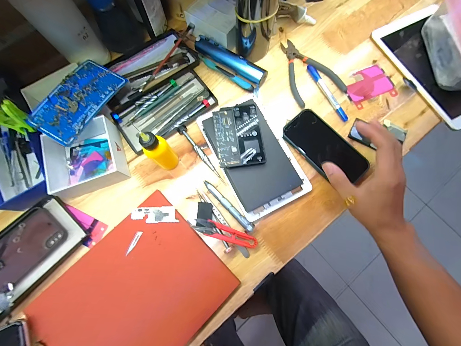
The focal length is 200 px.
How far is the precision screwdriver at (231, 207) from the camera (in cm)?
31.5
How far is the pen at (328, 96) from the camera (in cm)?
37.6
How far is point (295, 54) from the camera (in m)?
0.383
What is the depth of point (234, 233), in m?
0.295
